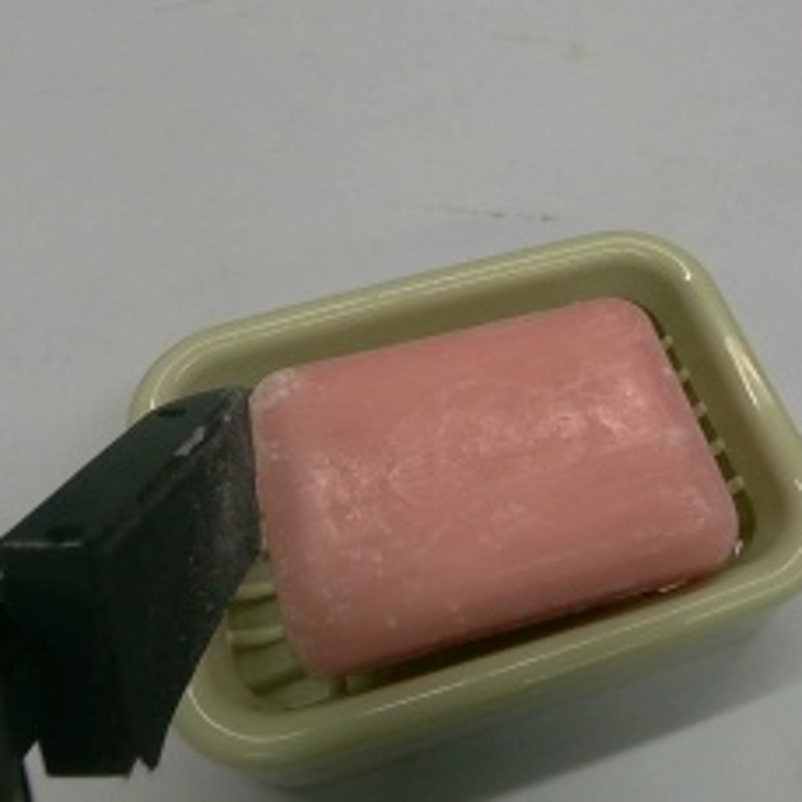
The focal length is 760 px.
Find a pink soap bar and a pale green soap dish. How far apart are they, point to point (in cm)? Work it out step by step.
Pink soap bar: at (488, 478), depth ≈ 12.5 cm
Pale green soap dish: at (782, 495), depth ≈ 14.0 cm
Gap in the image plane ≈ 5.5 cm
Depth gap = 14.0 - 12.5 = 1.5 cm
Distance = sqrt(gap in the image plane^2 + depth gap^2) = sqrt(5.5^2 + 1.5^2) = 5.7 cm
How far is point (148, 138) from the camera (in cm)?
22.2
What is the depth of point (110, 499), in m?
0.070
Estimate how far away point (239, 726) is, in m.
0.119
